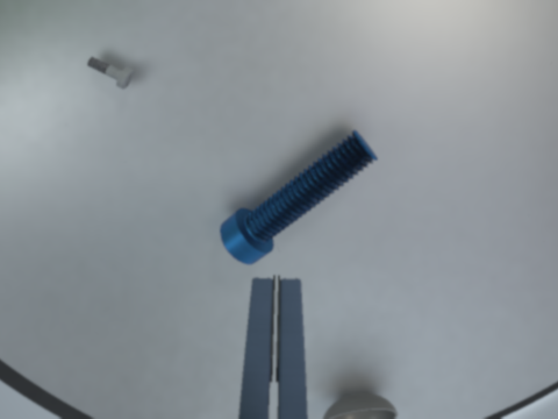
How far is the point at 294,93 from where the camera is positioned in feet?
0.515

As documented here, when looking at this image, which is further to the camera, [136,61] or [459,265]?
[459,265]

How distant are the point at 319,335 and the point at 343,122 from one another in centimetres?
19.2

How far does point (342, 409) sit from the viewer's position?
0.318 metres

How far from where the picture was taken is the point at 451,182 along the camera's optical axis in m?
0.184

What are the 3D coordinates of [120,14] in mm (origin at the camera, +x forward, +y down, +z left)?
(131, -99, 80)

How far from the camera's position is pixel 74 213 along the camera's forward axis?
0.201 meters

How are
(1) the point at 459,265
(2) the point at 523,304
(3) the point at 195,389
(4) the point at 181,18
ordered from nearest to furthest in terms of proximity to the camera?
1. (4) the point at 181,18
2. (1) the point at 459,265
3. (2) the point at 523,304
4. (3) the point at 195,389

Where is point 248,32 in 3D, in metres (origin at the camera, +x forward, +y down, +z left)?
(0.139, -0.085, 0.015)

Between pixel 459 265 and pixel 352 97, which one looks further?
pixel 459 265

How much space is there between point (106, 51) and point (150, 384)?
38.1 centimetres

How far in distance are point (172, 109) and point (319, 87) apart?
0.255ft

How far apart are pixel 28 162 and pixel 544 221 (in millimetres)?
391

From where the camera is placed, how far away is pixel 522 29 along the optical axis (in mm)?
126

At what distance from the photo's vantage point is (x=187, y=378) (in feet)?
1.093

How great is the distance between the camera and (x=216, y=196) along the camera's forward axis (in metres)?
0.192

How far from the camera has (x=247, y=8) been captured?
0.133m

